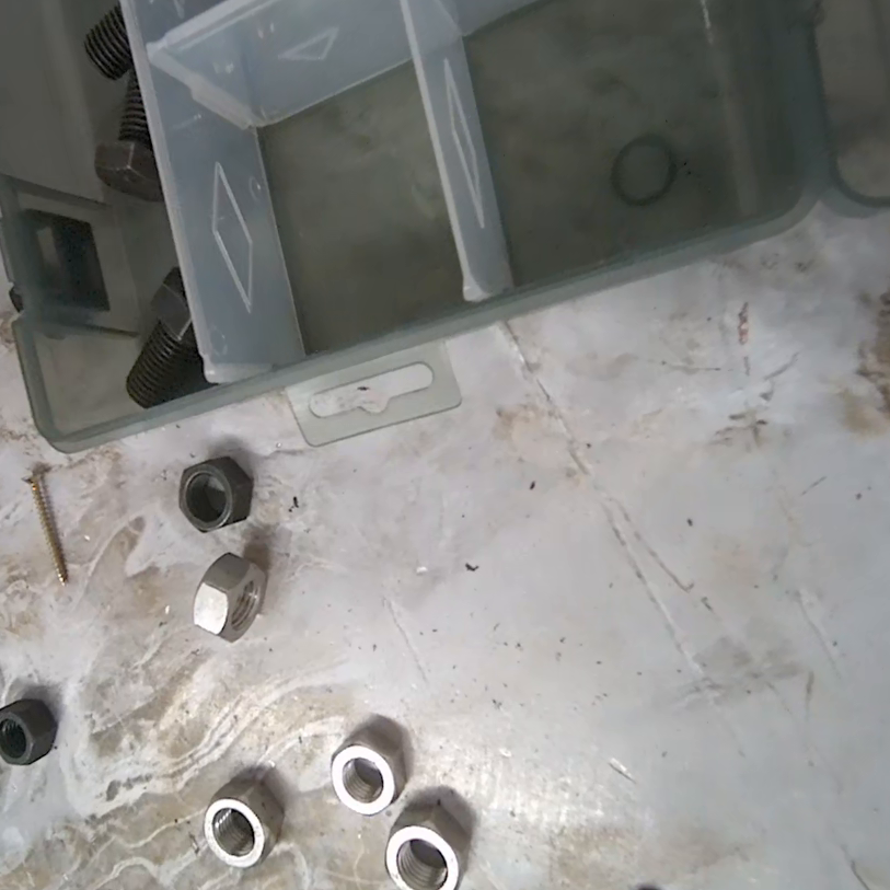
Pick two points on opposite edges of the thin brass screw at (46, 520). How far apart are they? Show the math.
Actual size ~ 4.0 cm
Edges: (34, 470), (62, 582)
Size in pixels = sqrt((62 - 34)**2 + (582 - 470)**2) = 115 px
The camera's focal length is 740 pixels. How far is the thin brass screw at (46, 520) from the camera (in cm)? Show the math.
Depth = focal length * actual size / size in pixels = 740 * 4.0 / 115 = 25.7 cm
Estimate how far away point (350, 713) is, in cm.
24.1
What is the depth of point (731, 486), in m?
0.193
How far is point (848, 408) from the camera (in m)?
0.181
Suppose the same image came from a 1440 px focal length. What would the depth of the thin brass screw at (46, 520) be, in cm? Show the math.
Depth = focal length * actual size / size in pixels = 1440 * 4.0 / 115 = 50.1 cm
